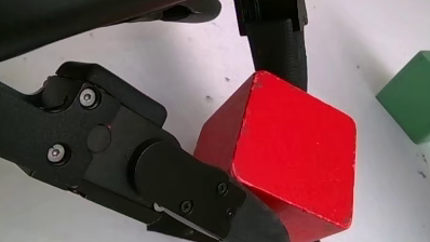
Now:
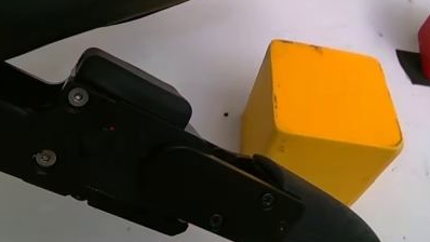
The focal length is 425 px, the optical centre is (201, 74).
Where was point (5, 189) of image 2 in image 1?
out of view
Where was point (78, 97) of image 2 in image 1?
on the gripper
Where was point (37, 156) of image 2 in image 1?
on the gripper
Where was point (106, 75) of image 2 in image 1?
on the gripper
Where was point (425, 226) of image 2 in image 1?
out of view
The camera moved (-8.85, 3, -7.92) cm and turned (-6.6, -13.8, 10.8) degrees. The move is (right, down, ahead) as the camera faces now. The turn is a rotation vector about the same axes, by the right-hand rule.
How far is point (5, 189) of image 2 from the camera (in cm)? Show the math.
Match in image 1: out of view, so can't triangulate
Depth by eye ≈ 16.1 cm
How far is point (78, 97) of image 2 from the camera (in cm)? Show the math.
Match in image 1: it moves with the camera, so can't triangulate
Depth by eye ≈ 8.2 cm
